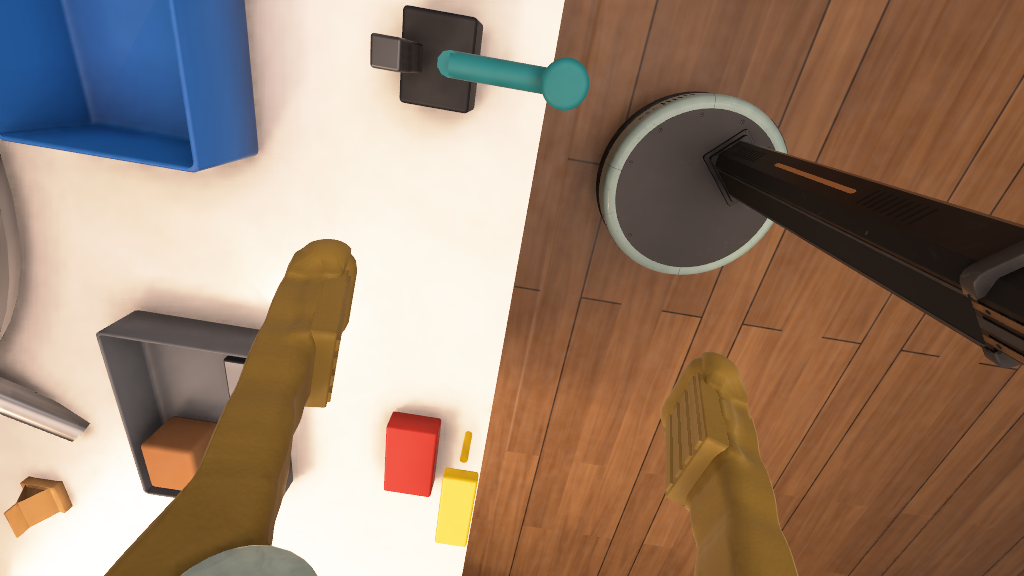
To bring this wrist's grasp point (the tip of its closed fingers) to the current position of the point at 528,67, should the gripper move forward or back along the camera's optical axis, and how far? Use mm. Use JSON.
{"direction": "forward", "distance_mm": 107}

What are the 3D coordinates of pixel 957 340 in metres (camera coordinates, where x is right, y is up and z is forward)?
(1.398, -0.165, 1.370)

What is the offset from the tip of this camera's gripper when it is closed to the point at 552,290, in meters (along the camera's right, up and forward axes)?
(0.124, 0.007, 1.229)

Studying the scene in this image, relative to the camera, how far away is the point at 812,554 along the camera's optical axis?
72.31 inches

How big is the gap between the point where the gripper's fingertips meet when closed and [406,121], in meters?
0.28

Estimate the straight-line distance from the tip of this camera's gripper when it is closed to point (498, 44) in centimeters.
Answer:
27.3

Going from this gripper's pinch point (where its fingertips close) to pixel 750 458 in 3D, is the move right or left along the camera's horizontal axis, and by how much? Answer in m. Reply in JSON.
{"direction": "right", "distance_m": 0.053}

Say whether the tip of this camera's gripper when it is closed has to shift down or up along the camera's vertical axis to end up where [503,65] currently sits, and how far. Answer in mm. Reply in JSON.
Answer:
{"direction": "up", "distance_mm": 138}

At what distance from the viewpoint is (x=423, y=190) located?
0.38m

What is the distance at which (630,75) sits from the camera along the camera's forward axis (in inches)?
43.10

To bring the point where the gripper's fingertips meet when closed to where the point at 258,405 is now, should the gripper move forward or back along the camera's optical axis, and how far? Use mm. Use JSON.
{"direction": "back", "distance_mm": 62}

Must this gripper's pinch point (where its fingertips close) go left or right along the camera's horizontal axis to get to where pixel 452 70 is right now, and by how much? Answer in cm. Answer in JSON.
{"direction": "left", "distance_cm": 3.5}

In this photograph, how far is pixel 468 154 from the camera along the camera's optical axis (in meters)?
0.36

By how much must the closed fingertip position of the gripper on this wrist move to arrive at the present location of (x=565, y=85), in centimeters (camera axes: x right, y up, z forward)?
(2.6, 12.3, 9.8)

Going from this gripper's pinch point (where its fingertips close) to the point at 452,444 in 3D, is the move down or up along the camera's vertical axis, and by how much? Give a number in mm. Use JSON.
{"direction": "down", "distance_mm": 165}

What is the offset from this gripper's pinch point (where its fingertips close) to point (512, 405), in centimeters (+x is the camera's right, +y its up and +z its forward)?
(-0.1, -40.8, 143.5)

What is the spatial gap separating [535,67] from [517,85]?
0.044 feet

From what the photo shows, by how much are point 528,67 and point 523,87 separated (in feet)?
0.03

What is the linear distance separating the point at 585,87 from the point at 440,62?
82 millimetres

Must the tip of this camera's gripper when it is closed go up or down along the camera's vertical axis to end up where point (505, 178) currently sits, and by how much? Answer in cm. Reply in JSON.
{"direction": "up", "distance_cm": 10.7}
